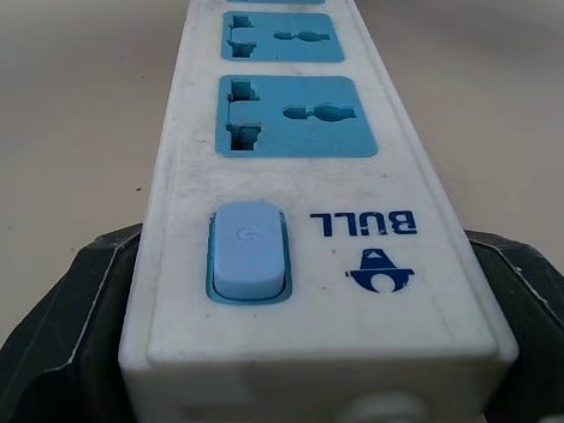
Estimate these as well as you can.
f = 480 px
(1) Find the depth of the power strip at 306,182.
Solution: 3.3 inches
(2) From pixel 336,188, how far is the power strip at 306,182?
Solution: 0.2 inches
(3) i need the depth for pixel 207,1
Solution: 5.8 inches
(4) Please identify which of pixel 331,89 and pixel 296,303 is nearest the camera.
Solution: Pixel 296,303
